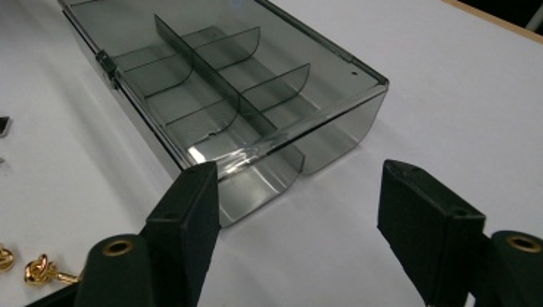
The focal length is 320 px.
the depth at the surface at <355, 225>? From the viewpoint of this photo, the surface at <355, 225> is 17.4 cm away.
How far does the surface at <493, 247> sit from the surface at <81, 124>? Taking depth into account, the surface at <81, 124> and the surface at <493, 247> are 22.9 cm apart.
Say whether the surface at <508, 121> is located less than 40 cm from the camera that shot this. yes
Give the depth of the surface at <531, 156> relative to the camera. The surface at <531, 156> is at a depth of 21.8 cm.
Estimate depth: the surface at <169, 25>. The distance between the lens and the surface at <169, 25> is 27.5 cm.
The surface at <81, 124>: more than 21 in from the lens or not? no
